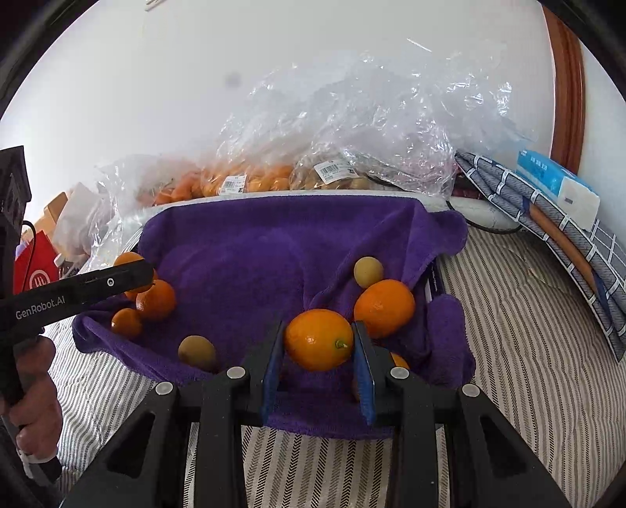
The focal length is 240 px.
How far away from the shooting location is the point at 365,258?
0.19 meters

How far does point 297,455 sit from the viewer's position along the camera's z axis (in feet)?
0.35

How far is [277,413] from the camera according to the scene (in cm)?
10.5

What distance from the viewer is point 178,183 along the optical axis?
383 mm

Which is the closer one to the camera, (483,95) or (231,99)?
(483,95)

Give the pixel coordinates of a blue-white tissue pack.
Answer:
(556, 184)

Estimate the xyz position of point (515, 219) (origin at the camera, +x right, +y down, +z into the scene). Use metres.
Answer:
(0.219, -0.052, 0.197)

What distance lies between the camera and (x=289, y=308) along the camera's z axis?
7.22 inches

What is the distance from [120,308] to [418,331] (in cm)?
28.8

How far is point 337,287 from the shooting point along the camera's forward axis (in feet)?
0.61

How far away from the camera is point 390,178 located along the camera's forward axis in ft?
0.83

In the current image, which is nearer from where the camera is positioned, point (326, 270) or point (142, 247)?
point (326, 270)

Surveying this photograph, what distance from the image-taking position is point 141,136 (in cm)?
39.2

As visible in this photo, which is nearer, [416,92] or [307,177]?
[416,92]

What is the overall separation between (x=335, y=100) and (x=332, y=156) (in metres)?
0.10

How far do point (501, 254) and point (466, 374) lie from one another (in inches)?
6.28

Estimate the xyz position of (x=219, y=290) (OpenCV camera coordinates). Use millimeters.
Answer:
(-90, 23, 208)

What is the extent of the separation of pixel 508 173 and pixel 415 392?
0.840 feet

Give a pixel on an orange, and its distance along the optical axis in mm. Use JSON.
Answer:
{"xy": [319, 339], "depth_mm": 101}
